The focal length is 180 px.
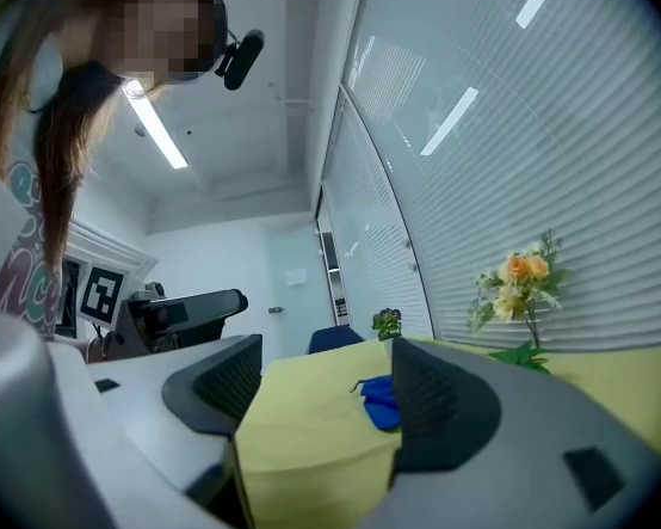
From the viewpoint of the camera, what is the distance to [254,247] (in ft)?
8.446

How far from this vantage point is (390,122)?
610 millimetres

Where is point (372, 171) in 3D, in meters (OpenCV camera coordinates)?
(0.228, -0.486, 0.862)

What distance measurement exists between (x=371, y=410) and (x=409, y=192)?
0.677 m

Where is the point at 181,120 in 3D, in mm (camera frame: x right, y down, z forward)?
(-1913, -1830, 1455)

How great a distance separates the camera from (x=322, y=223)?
2.836 m

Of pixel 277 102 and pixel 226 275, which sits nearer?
pixel 277 102

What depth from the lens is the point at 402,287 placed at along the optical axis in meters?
0.778

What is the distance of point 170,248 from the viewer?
90.93 inches

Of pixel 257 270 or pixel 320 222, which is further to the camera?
pixel 320 222

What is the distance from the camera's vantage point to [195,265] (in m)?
2.350

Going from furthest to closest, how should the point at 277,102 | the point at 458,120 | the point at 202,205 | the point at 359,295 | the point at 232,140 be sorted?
the point at 202,205
the point at 232,140
the point at 277,102
the point at 359,295
the point at 458,120

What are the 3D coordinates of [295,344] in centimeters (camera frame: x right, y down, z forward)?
(-47.5, 111.0, 236.9)

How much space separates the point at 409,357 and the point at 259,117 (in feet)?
9.443

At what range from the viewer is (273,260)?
2.581m

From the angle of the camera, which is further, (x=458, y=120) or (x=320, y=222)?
(x=320, y=222)

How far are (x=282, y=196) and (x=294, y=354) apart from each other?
2.474 meters

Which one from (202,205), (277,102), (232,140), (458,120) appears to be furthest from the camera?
(202,205)

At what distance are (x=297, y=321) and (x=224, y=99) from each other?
3075 mm

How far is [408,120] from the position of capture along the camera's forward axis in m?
0.509

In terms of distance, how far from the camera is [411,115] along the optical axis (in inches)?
19.30

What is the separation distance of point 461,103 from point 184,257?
335.2 cm

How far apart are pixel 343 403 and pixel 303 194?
305.0cm
